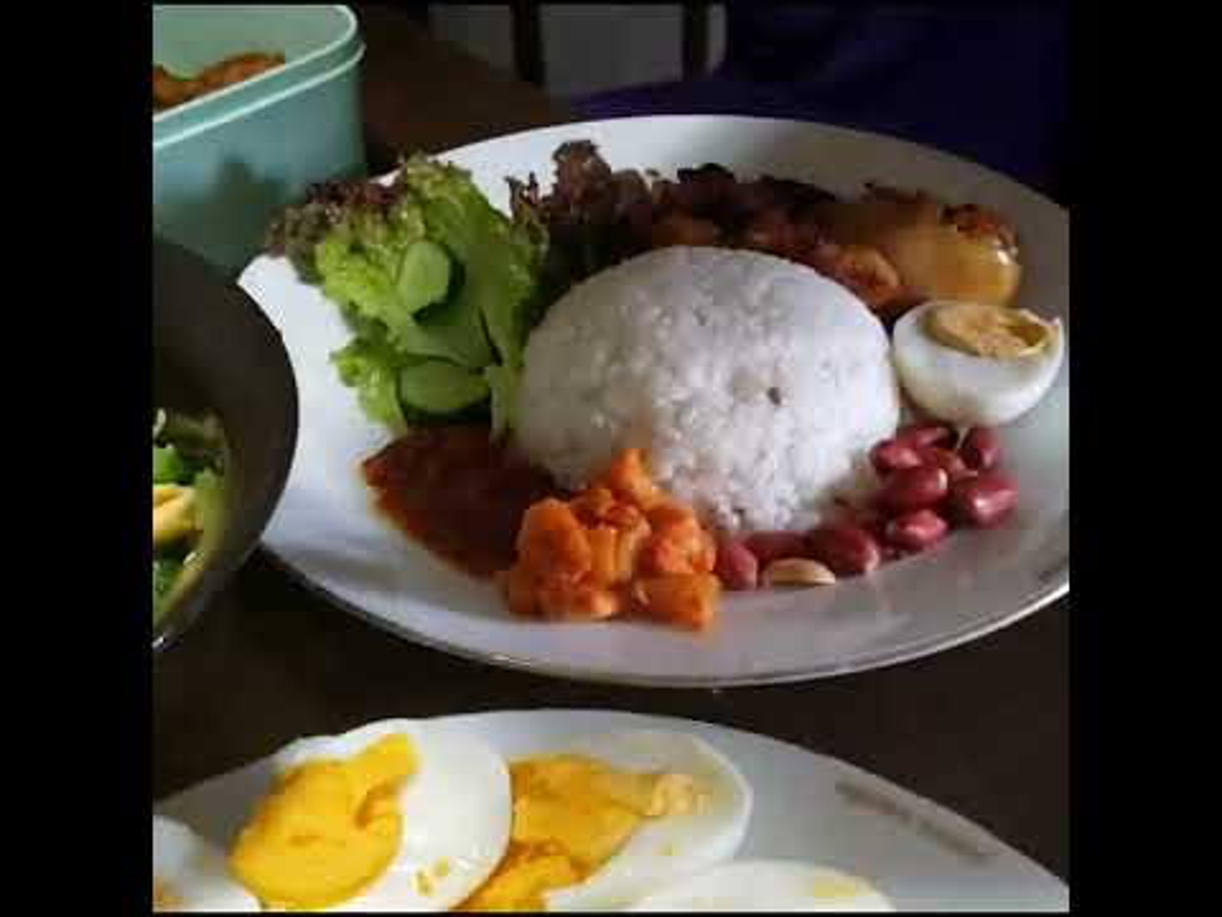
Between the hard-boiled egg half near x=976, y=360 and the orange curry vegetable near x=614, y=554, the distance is 15 cm.
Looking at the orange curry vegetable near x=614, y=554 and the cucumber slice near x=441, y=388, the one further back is the cucumber slice.
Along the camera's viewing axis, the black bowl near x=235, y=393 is 71 cm out.
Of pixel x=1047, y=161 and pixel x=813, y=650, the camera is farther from pixel x=1047, y=161.
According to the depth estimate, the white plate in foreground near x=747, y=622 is 72 cm from the camera.
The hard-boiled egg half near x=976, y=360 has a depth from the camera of 81 cm.
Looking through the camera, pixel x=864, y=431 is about 80 cm away.
